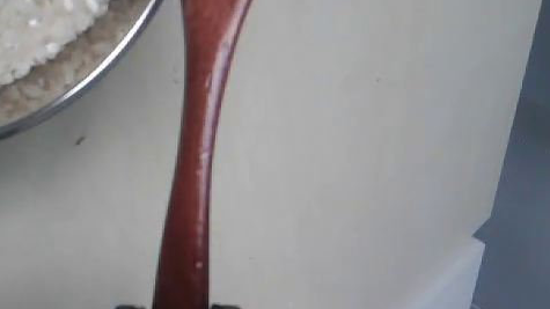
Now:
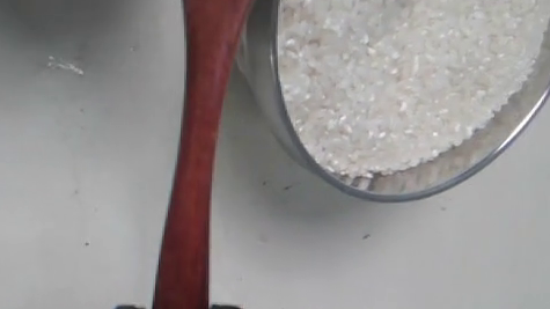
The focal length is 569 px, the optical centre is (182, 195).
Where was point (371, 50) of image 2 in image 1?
out of view
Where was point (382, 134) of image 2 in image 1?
out of view
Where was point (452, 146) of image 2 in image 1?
[77, 31]
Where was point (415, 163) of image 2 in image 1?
[25, 69]
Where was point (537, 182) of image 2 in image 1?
[289, 17]
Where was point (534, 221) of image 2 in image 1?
[296, 63]
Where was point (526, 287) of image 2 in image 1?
[304, 134]
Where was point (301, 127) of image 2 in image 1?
out of view
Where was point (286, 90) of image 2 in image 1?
out of view
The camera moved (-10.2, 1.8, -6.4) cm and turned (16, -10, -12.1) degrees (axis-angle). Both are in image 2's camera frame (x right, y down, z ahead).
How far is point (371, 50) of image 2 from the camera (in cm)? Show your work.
Match in image 1: out of view, so can't triangulate
Depth by eye: about 19.2 cm
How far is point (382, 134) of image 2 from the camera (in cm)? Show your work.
Match in image 1: out of view, so can't triangulate
Depth by eye: about 20.6 cm
